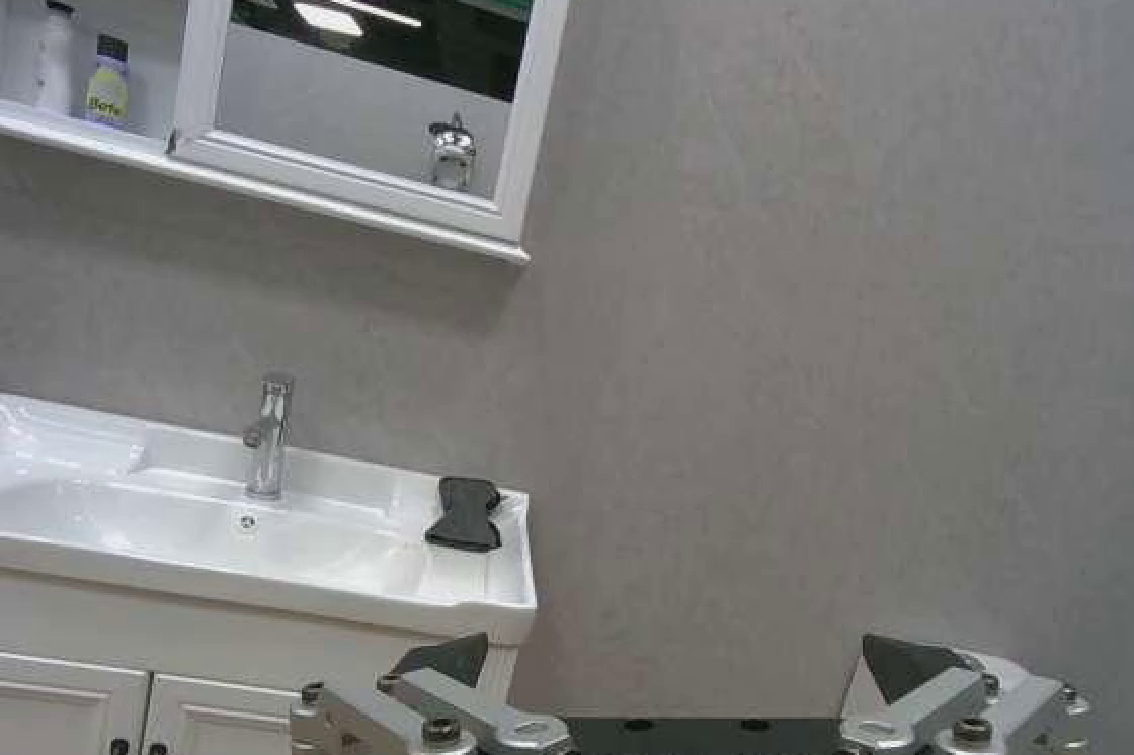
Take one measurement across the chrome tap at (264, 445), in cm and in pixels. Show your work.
Actual span: about 18.8 cm
Edge pixels: (259, 496), (272, 373)
Span in the image = sqrt((272 - 259)^2 + (496 - 373)^2) = 124 px
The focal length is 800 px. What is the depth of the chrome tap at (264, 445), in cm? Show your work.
Depth = focal length * actual span / span in the image = 800 * 18.8 / 124 = 121.3 cm
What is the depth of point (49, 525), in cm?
99.1
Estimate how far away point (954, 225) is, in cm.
130.6
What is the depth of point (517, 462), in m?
1.296
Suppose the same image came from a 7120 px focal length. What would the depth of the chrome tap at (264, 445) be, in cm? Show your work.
Depth = focal length * actual span / span in the image = 7120 * 18.8 / 124 = 1079.5 cm
